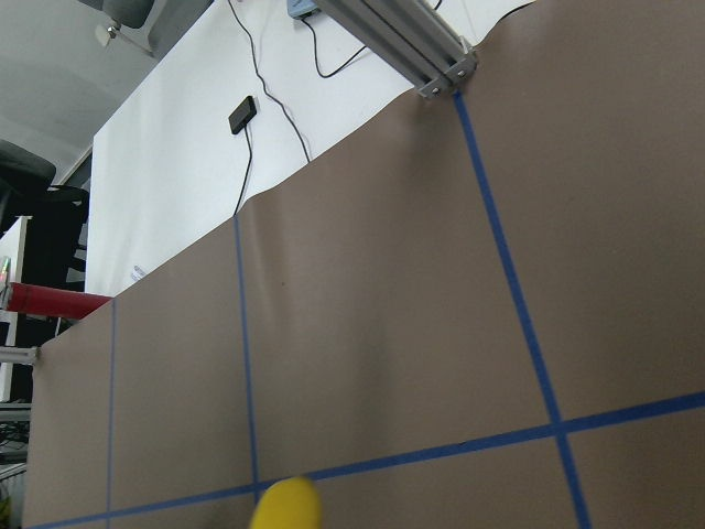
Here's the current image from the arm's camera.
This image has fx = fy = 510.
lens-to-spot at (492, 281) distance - 497 millimetres
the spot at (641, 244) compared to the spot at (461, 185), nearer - the spot at (641, 244)
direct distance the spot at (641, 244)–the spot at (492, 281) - 133 millimetres
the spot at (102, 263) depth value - 1352 millimetres
